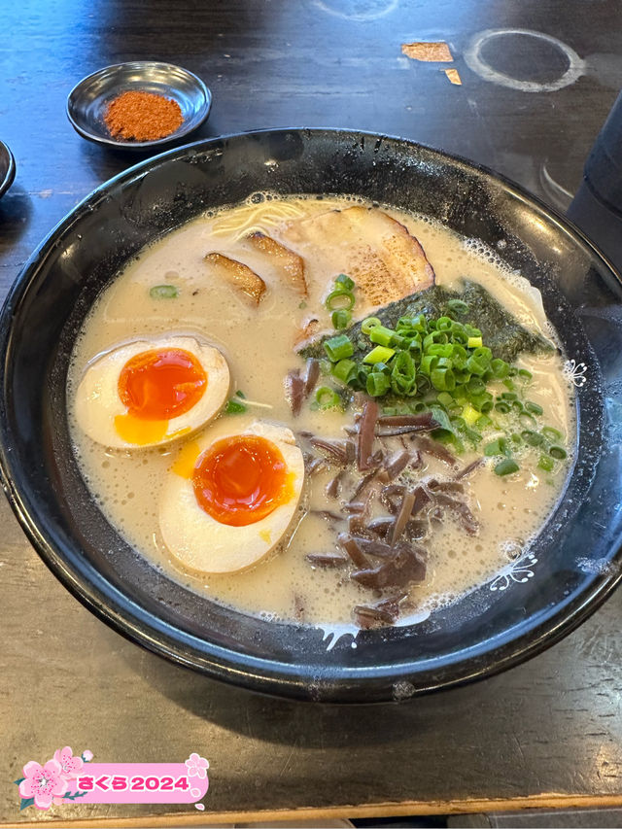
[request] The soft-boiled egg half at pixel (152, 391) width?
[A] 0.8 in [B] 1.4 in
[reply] B
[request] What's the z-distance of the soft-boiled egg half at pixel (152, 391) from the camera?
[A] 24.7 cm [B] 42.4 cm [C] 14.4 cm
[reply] A
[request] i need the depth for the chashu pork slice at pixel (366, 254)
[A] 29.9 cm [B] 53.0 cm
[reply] A
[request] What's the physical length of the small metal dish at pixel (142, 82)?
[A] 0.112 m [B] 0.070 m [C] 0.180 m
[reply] B
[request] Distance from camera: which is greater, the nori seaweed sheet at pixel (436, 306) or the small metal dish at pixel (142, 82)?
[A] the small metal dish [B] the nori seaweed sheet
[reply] A
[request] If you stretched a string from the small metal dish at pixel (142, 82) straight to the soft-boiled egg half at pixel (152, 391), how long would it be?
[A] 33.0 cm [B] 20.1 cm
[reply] B
